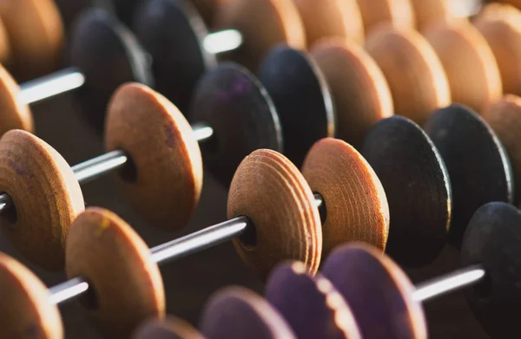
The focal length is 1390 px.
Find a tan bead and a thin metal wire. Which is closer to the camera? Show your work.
Tan bead: at (155, 154), depth ≈ 25.1 cm
Thin metal wire: at (50, 85), depth ≈ 29.1 cm
Compare the depths: 25.1 < 29.1
Answer: tan bead
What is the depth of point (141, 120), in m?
0.251
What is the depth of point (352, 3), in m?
0.319
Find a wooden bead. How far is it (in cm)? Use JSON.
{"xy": [412, 190], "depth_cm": 24.7}
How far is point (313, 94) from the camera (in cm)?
26.6
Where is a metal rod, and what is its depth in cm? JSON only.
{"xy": [449, 283], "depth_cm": 22.9}
